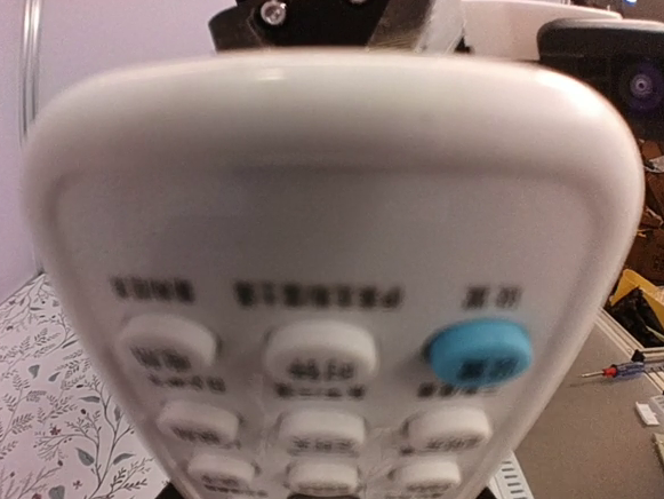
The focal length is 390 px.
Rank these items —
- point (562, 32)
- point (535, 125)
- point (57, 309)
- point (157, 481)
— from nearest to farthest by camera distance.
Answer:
point (535, 125)
point (562, 32)
point (157, 481)
point (57, 309)

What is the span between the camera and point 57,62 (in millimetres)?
571

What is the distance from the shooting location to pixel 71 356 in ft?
1.542

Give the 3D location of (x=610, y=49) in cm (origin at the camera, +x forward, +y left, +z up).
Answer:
(8.0, -7.8, 5.6)

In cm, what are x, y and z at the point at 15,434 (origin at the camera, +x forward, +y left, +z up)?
(31.8, 37.3, -21.8)

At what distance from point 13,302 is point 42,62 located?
18.68 inches

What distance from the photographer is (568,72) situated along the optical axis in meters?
0.090

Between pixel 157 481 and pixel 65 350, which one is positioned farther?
pixel 65 350

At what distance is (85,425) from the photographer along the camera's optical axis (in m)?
0.366

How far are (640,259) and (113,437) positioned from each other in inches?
171.76

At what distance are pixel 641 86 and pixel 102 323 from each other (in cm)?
13.4

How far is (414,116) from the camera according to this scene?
2.5cm

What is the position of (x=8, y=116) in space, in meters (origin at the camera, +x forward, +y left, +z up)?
(0.543, 0.623, 0.260)

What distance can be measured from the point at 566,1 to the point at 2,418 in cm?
111.1

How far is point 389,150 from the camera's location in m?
0.026

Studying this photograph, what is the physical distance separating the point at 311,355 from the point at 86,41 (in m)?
0.806

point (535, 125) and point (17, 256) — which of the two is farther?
point (17, 256)

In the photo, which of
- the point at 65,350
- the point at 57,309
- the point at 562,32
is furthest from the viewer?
the point at 57,309

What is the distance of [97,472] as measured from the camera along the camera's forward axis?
0.313 metres

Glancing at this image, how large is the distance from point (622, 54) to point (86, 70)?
794mm

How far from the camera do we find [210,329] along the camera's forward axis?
34mm

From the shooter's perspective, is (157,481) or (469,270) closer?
(469,270)

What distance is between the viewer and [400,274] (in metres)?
0.031
